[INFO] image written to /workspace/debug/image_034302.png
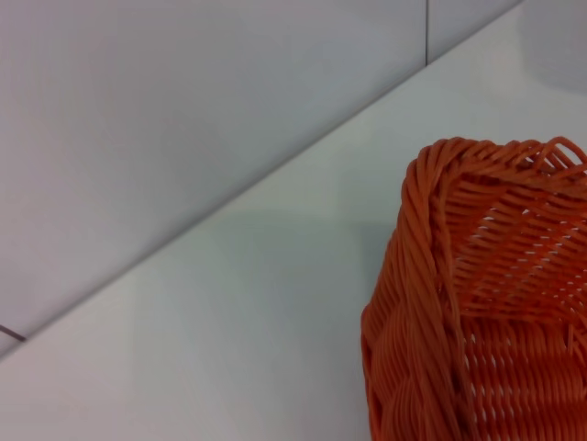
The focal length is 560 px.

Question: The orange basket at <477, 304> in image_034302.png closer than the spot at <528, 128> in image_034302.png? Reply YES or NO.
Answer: YES

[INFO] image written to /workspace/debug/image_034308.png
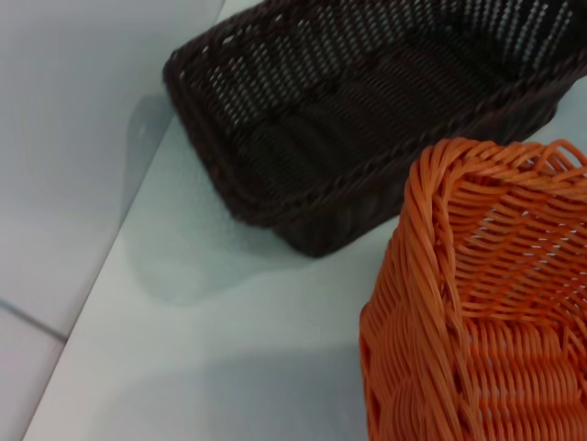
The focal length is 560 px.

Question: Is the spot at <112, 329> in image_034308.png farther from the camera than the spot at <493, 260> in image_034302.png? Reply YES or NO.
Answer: YES

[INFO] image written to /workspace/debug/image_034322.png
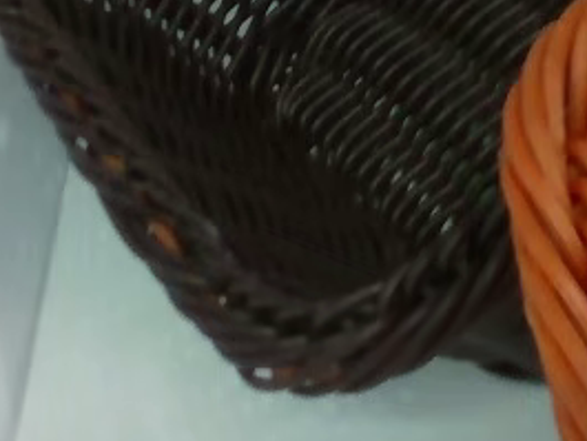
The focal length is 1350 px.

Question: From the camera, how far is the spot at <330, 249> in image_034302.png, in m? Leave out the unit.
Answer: 0.403

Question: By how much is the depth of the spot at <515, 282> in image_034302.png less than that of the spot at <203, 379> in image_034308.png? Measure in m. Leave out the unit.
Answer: 0.066

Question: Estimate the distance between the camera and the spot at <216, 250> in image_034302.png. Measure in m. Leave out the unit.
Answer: 0.421

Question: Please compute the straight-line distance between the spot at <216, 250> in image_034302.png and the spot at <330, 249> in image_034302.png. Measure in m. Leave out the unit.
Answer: 0.086

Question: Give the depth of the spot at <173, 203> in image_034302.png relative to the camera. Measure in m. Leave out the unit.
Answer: 0.426

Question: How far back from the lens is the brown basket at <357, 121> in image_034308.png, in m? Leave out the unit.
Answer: 0.473

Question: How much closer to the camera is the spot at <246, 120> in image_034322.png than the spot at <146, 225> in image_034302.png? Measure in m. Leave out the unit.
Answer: 0.068

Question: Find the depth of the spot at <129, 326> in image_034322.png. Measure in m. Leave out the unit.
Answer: 0.392

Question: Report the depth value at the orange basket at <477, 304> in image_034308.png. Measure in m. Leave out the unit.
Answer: 0.366

